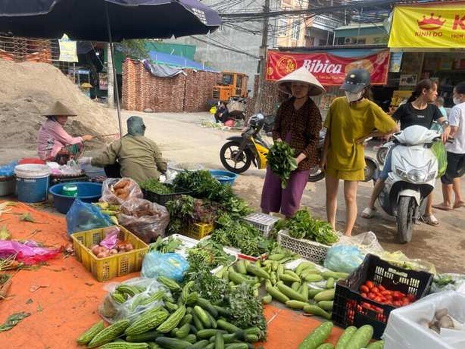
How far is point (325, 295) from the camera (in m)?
3.232
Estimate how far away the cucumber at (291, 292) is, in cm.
327.9
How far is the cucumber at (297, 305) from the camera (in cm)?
318.2
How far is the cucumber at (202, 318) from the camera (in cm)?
270.1
